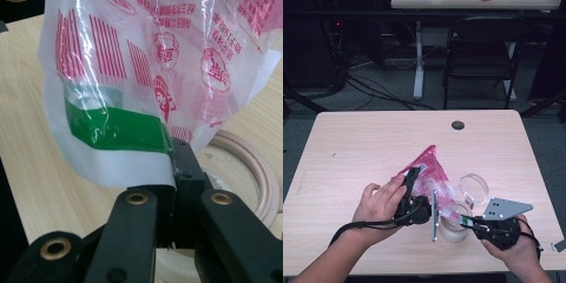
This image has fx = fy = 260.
**What depth does the camera see the surface at [60, 185] at in cm?**
Roughly 25.1 cm

**Give the depth of the surface at [272, 121] relative to the camera. In cm, please.**
Roughly 30.0 cm

**Along the viewing direction, how far away is the surface at [238, 138] in cm?**
Roughly 16.2 cm

**From this vantage point, how far off is the surface at [30, 162] in cm?**
Roughly 27.1 cm

